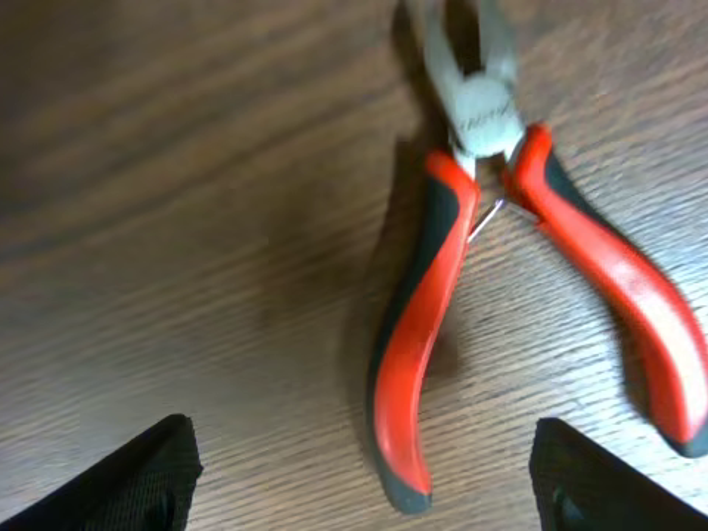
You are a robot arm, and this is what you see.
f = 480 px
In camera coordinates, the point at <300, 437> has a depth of 0.12 meters.
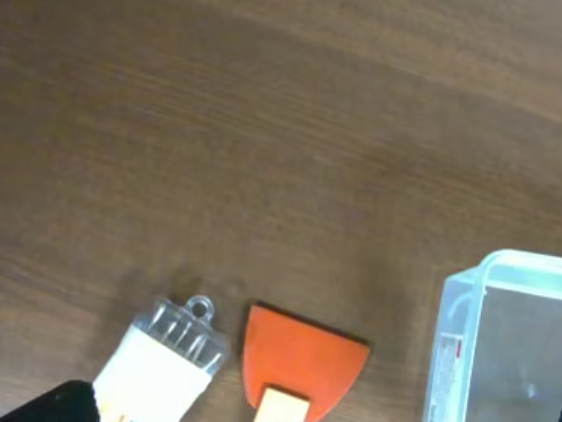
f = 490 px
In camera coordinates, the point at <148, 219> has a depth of 0.39 meters.
